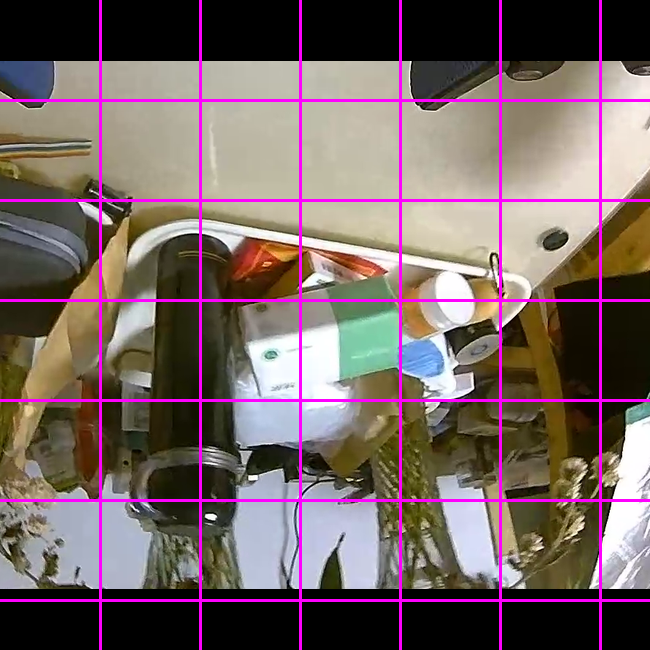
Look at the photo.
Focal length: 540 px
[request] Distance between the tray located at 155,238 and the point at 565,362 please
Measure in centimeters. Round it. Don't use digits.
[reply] sixty-eight centimetres
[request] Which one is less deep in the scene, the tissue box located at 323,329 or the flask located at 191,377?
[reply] the flask
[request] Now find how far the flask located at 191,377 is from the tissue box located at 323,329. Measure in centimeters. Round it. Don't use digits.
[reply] twelve centimetres
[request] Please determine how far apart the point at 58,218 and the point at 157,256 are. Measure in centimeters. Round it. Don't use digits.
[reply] thirteen centimetres
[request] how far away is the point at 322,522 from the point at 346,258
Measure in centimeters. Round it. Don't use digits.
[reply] eighty-one centimetres
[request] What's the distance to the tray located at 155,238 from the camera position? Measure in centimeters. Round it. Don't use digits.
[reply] forty-three centimetres
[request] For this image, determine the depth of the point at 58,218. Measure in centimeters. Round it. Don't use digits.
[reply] thirty-four centimetres
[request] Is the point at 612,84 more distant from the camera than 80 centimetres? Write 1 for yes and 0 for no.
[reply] 0
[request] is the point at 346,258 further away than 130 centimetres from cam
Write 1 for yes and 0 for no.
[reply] 0
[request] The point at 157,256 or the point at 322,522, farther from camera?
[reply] the point at 322,522
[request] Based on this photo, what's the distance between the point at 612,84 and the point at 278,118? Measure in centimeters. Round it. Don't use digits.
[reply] twenty-eight centimetres
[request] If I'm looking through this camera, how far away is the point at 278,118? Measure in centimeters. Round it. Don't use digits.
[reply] thirty-seven centimetres
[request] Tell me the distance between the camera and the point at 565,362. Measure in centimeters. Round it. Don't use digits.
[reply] eighty-three centimetres
